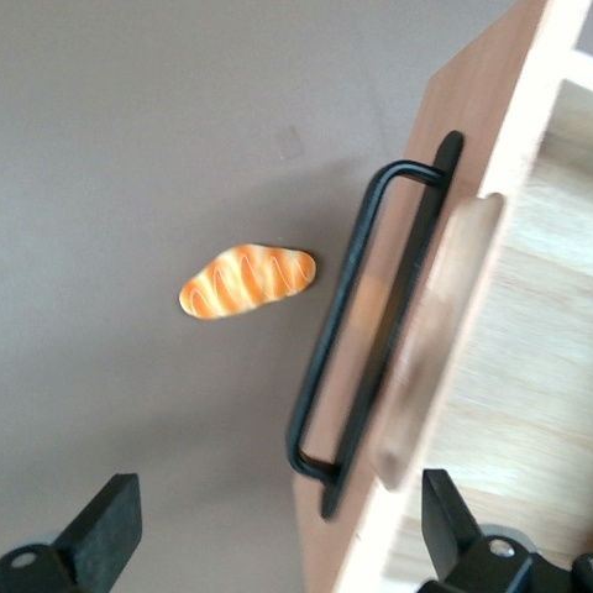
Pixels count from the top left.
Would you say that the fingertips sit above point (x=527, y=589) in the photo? yes
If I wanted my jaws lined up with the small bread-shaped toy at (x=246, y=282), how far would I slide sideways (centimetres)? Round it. 5 cm to the left
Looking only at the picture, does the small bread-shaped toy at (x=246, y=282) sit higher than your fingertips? yes
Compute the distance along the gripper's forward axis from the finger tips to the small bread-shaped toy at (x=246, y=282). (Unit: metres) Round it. 0.30 m
